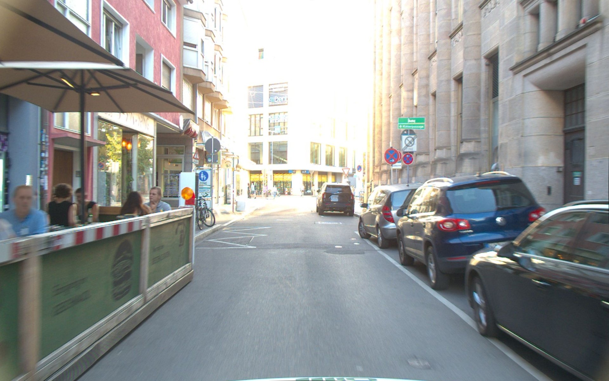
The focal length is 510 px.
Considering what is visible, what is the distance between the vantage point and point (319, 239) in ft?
49.5

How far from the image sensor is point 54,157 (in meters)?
11.9

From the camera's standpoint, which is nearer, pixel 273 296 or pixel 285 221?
pixel 273 296

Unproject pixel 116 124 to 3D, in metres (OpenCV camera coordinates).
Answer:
(-6.12, -1.89, 16.21)

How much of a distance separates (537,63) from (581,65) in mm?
1551

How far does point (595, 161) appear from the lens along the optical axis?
936 cm

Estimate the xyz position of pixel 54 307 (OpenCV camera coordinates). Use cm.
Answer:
(-192, 86, 385)

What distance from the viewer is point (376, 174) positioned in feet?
122

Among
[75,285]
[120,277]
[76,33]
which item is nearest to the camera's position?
[75,285]

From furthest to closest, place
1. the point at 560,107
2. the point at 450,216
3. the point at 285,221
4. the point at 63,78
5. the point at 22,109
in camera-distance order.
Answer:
the point at 285,221
the point at 560,107
the point at 22,109
the point at 450,216
the point at 63,78

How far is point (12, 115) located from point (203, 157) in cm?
1998

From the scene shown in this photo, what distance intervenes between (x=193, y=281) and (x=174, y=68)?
55.7 ft

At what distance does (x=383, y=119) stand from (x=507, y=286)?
29945 mm

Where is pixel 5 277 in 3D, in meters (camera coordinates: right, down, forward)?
(-1.90, 0.54, 3.19)

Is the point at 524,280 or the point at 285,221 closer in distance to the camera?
the point at 524,280

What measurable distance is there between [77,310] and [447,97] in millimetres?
18258

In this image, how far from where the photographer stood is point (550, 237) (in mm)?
4458

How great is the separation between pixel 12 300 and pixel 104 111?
6.17 m

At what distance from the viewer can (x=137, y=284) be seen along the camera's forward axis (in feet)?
19.1

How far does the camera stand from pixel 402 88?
27.4 meters

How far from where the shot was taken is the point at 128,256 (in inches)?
215

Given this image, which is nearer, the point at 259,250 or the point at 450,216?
the point at 450,216

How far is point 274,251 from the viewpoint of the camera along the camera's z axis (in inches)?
483
